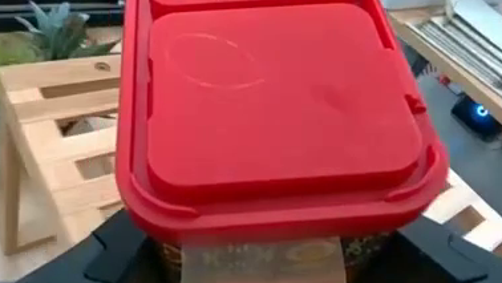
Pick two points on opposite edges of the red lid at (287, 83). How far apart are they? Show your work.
True size ≈ 4.4 cm
Opposite edges: (122, 90), (412, 78)
Size in the image = √((412 - 122)² + (90 - 78)²) = 290 px
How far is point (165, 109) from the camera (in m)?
0.06
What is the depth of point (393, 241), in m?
0.07
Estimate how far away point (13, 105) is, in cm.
20.6
